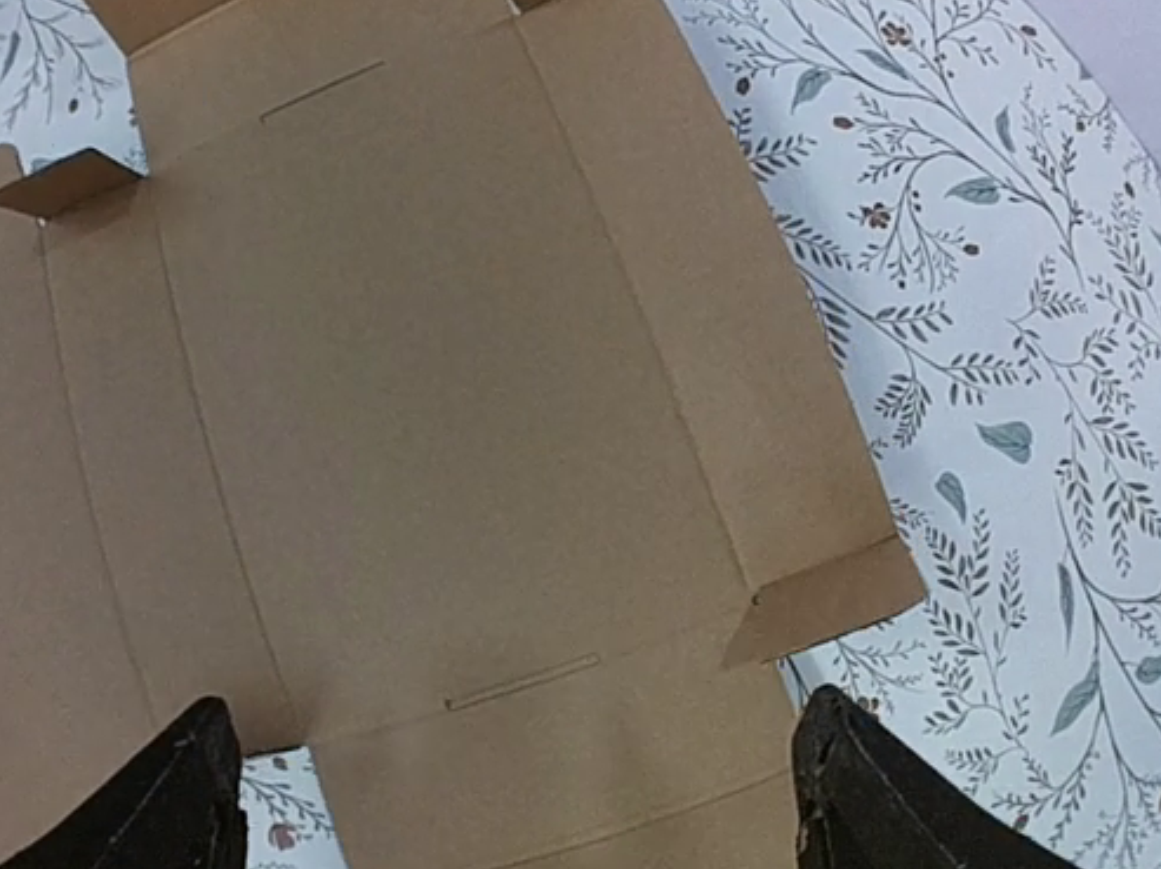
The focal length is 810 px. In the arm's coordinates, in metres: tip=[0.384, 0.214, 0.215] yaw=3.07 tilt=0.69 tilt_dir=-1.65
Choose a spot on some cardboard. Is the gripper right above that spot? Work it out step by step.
Cardboard: at (413, 425)
Going straight down, the gripper lands at: (514, 611)
Gap right in the picture ≈ -0.036 m
Gap up in the picture ≈ 0.071 m
Picture right, in the arm's axes = (cos(yaw), sin(yaw)) = (cos(3.07), sin(3.07)) = (-0.997, 0.072)
Picture up, in the arm's axes = (-sin(yaw), cos(yaw)) = (-0.072, -0.997)
Move = gap right · picture right + gap up · picture up = -0.036 · (-0.997, 0.072) + 0.071 · (-0.072, -0.997) = (0.031, -0.073) m
New position = tip + move = (0.384, 0.214) + (0.031, -0.073) = (0.415, 0.141) m
Length of the move = √(0.031² + (-0.073)²) = 0.079 m
Lined up (within 0.02 m)? 0.079 ≥ 0.02, so no
